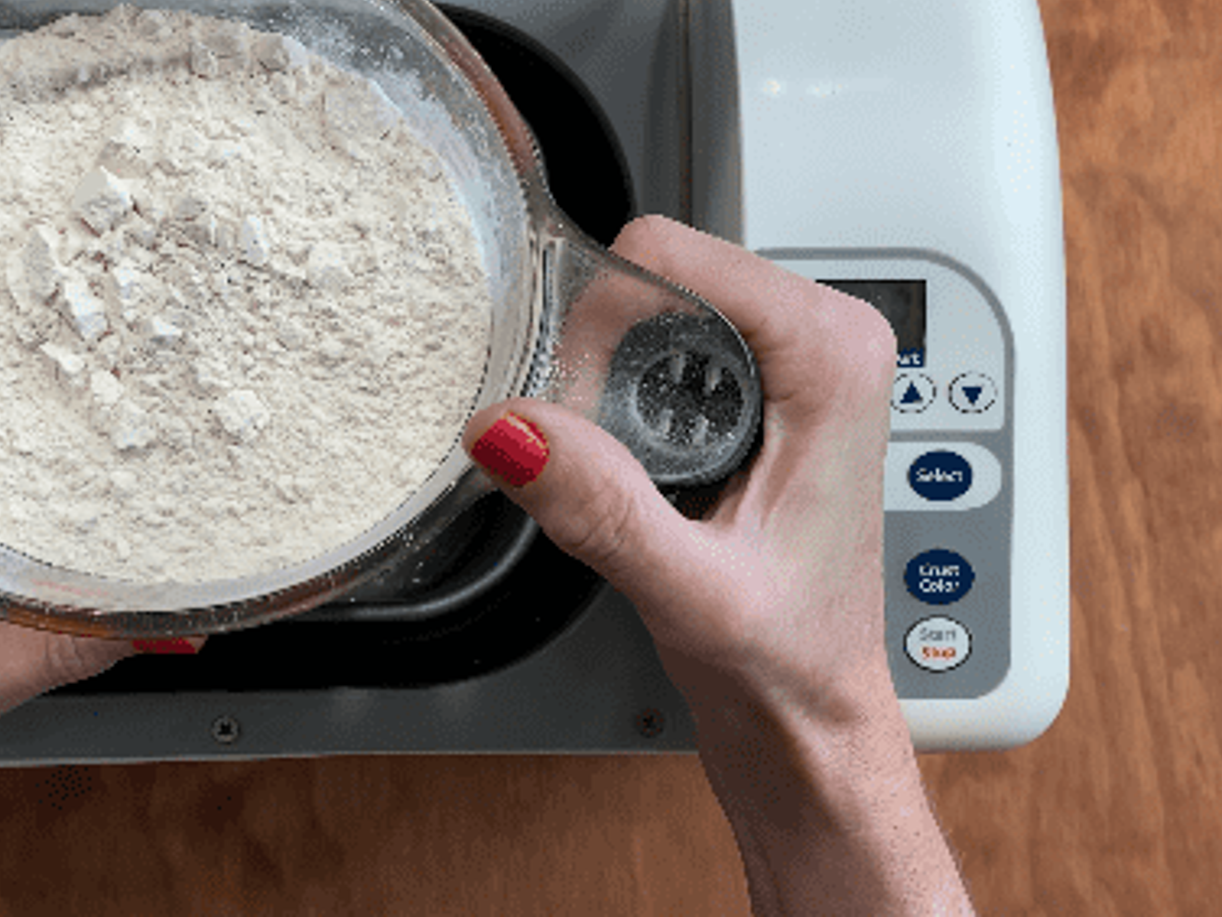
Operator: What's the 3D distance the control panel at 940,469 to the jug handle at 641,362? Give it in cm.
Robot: about 12.3 centimetres
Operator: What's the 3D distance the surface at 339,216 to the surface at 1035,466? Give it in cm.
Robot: about 21.4 centimetres
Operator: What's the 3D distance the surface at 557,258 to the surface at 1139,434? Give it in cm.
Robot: about 29.0 centimetres
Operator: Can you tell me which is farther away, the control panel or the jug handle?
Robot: the control panel
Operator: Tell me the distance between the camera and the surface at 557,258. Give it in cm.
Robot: about 44.6 centimetres
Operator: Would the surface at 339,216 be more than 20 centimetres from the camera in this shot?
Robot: yes
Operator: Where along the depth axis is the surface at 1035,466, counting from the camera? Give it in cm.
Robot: about 52.9 centimetres
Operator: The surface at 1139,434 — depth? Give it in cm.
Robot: about 64.4 centimetres
